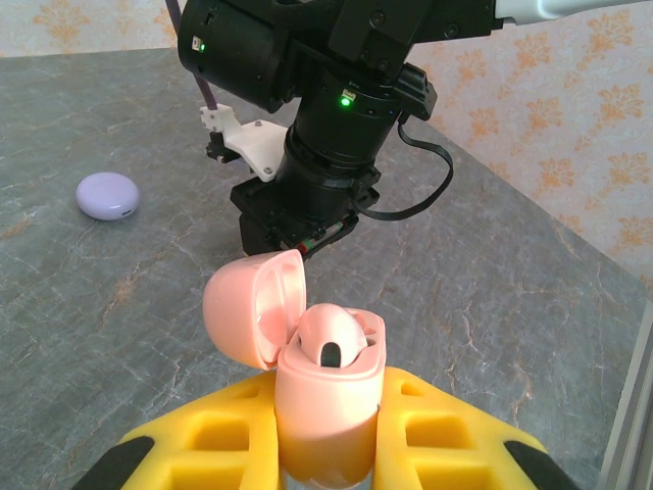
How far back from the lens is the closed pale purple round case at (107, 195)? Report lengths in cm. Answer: ~33.7 cm
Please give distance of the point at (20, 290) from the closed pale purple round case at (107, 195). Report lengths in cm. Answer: ~9.8 cm
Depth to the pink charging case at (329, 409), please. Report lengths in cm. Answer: ~6.6 cm
